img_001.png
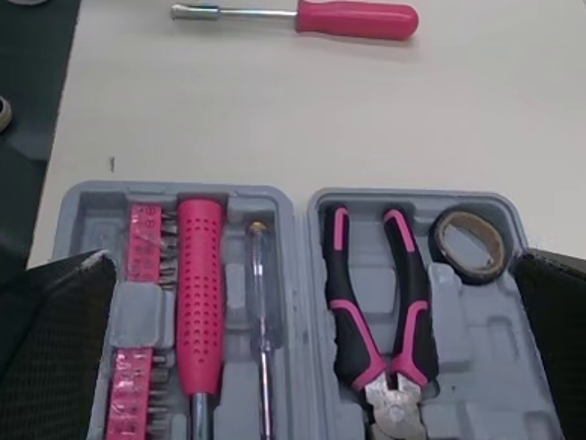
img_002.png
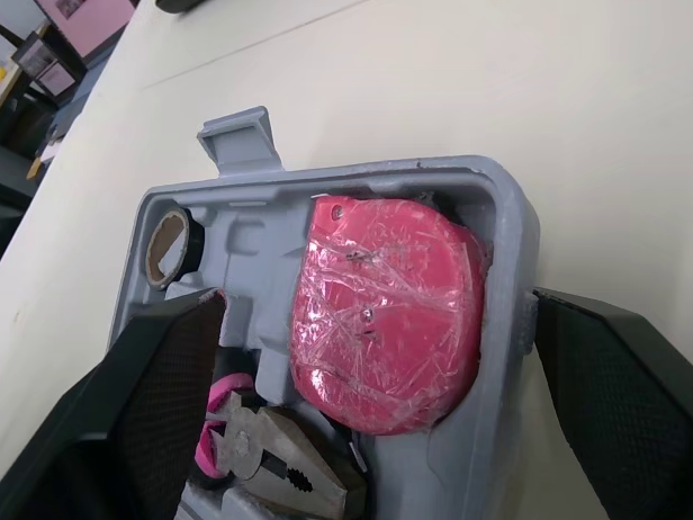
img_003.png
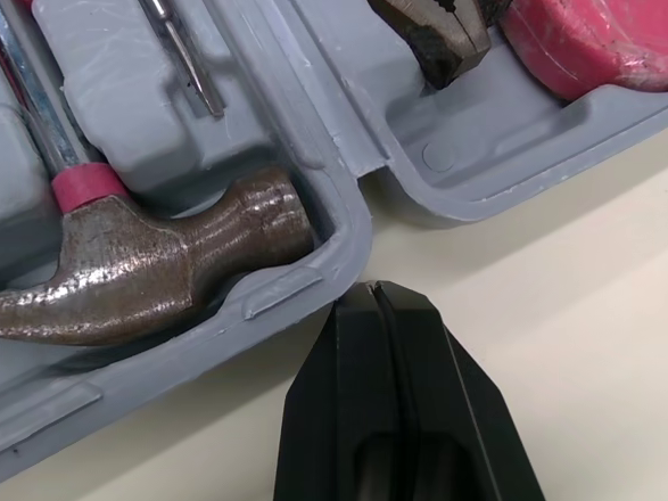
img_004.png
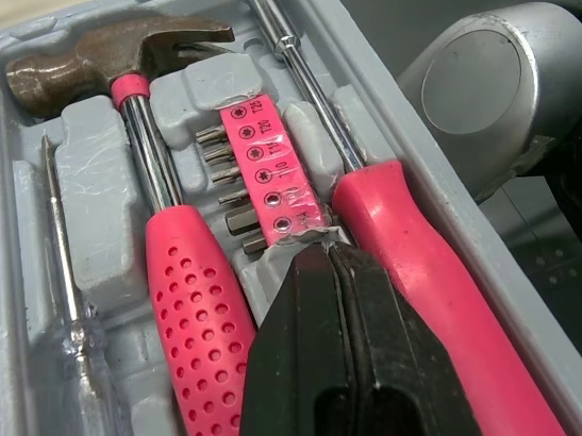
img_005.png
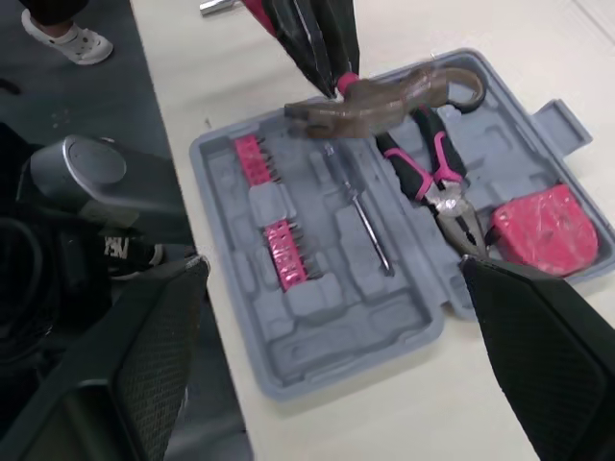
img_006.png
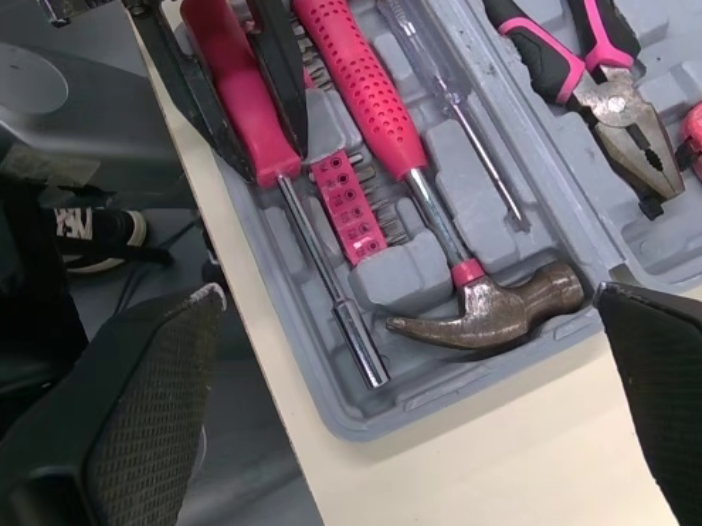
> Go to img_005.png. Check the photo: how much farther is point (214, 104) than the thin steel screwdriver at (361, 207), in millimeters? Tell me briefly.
It's 64 millimetres deeper.
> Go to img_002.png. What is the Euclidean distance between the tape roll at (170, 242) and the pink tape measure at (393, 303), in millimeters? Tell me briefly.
I'd say 127 millimetres.
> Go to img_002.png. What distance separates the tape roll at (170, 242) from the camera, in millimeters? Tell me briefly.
Approximately 194 millimetres.
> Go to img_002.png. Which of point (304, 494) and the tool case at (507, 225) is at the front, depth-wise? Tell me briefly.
The tool case at (507, 225) is nearer.
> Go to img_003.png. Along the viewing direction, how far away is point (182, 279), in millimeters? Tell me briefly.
That's 82 millimetres.
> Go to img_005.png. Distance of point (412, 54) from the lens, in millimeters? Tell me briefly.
About 329 millimetres.
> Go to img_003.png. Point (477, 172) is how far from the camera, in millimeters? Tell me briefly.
Around 102 millimetres.
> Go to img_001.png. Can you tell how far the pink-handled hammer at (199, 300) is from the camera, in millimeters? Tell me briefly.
That's 281 millimetres.
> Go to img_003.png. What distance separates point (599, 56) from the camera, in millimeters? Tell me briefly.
Point (599, 56) sits about 102 millimetres away.
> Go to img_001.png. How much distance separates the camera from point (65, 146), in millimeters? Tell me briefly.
About 344 millimetres.
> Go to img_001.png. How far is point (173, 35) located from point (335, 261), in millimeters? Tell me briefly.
Approximately 208 millimetres.
